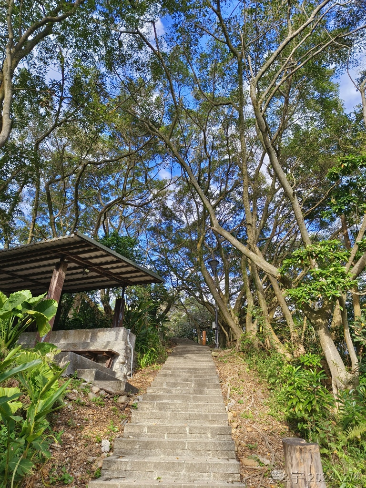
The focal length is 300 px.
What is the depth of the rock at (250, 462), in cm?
412.1
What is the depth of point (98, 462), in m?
4.00
